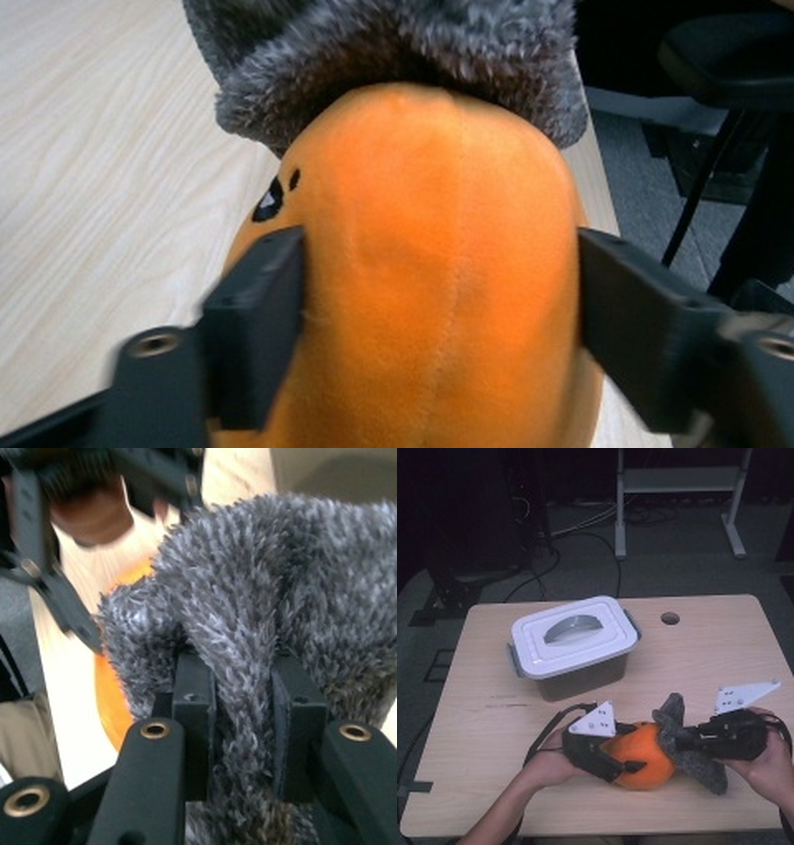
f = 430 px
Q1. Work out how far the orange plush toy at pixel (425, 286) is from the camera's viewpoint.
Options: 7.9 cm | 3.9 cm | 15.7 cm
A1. 7.9 cm

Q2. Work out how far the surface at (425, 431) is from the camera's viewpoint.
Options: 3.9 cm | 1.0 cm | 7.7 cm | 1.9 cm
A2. 7.7 cm

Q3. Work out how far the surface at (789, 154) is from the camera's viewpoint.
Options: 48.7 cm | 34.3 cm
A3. 34.3 cm

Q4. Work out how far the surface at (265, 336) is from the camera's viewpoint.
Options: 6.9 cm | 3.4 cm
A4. 6.9 cm

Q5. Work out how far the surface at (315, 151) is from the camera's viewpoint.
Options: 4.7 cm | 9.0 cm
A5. 9.0 cm

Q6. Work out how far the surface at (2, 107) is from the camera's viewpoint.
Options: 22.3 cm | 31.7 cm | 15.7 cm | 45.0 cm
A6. 31.7 cm

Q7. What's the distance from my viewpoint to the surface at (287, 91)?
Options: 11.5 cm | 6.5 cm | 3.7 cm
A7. 11.5 cm

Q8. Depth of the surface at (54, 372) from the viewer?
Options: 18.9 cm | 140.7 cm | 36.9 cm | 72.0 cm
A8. 18.9 cm

